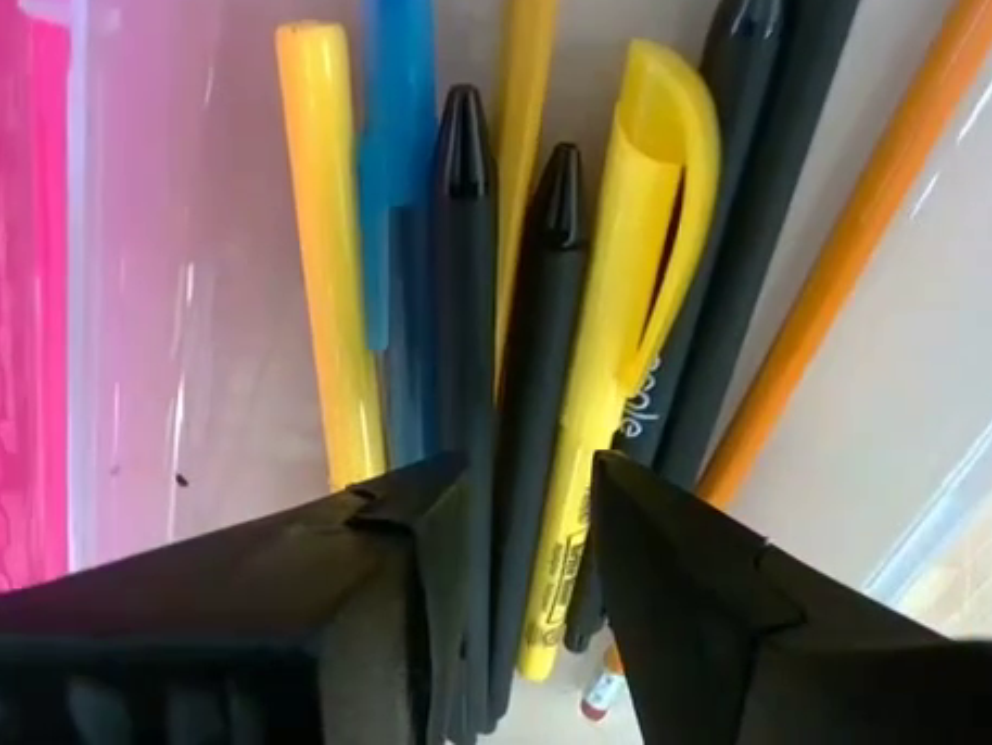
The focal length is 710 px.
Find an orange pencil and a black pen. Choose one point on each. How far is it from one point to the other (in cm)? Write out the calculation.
Orange pencil: pixel (873, 203), depth ≈ 12.1 cm
Black pen: pixel (537, 398), depth ≈ 12.6 cm
Gap in the image plane ≈ 6.7 cm
Depth gap = 12.6 − 12.1 = 0.5 cm
Total distance = √(gap in the image plane² + depth gap²) = √(6.7² + 0.5²) = 6.7 cm
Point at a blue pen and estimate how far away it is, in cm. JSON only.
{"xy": [393, 140], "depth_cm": 10.4}
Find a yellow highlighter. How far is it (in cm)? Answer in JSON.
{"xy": [639, 289], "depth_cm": 11.7}
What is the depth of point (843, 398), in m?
0.149
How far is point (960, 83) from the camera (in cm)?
11.3
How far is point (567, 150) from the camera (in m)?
0.109
